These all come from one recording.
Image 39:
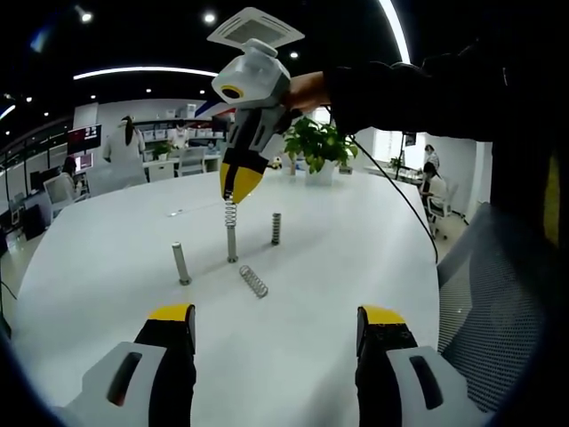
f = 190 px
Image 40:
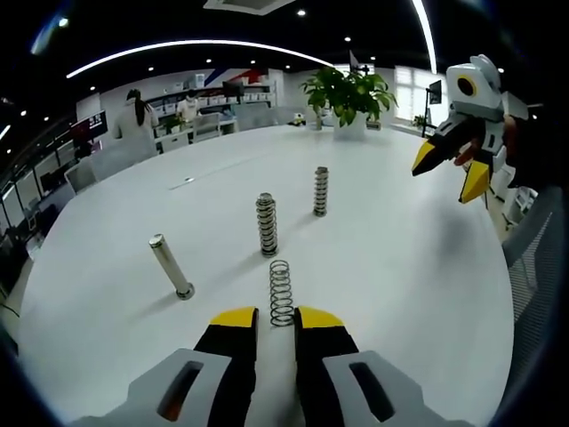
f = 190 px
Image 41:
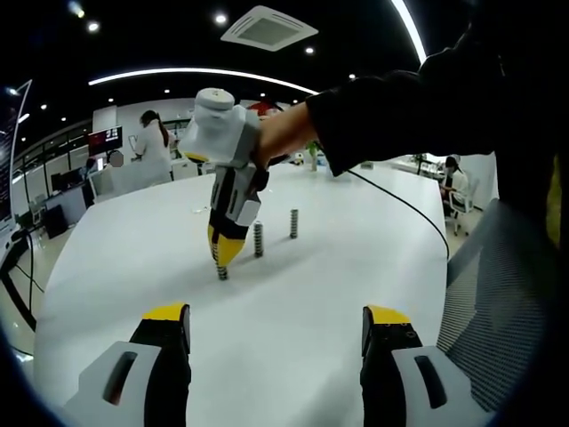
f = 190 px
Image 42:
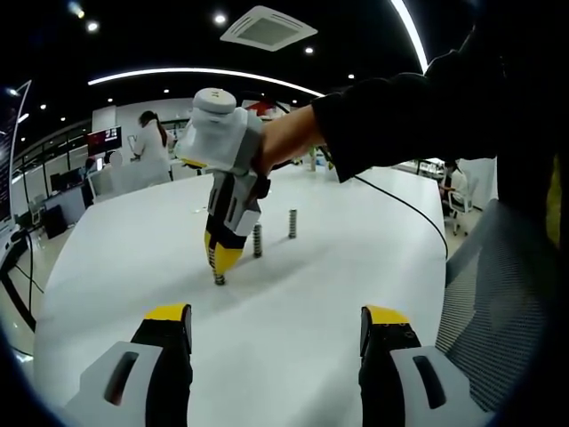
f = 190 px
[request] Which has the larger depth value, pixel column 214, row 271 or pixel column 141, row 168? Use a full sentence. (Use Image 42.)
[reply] Between pixel column 214, row 271 and pixel column 141, row 168, the object deeper in the scene is pixel column 141, row 168.
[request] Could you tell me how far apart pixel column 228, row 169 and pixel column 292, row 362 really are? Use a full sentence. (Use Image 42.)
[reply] The estimated distance from pixel column 292, row 362 to pixel column 228, row 169 is 18.9 cm.
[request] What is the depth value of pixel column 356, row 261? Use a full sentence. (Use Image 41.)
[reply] The range from the camera to pixel column 356, row 261 is 28.5 cm.
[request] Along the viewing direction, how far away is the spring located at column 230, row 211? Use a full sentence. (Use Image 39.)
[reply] The camera is separated from the spring located at column 230, row 211 by 23.9 cm.
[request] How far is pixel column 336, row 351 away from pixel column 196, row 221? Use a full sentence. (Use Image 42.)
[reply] As the crow flies, pixel column 336, row 351 to pixel column 196, row 221 is 40.1 cm.
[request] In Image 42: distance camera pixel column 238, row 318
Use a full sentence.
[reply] Looking through the camera, pixel column 238, row 318 is about 18.7 cm away.
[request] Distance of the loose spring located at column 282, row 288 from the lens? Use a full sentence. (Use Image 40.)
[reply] The z-distance from the camera to the loose spring located at column 282, row 288 is 13.9 cm.
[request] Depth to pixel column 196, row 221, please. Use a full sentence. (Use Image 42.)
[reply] From where the picture was taken, pixel column 196, row 221 is about 42.6 cm away.
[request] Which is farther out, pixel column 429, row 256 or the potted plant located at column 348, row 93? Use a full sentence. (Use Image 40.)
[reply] Out of pixel column 429, row 256 and the potted plant located at column 348, row 93, the one further from the camera is the potted plant located at column 348, row 93.
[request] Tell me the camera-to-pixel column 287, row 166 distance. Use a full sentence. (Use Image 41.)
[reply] The distance from the camera to pixel column 287, row 166 is 129.6 cm.
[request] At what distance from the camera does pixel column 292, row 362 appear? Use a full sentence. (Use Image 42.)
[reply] Pixel column 292, row 362 has a depth from the camera of 13.9 cm.
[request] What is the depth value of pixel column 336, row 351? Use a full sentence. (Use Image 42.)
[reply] The camera is separated from pixel column 336, row 351 by 14.7 cm.
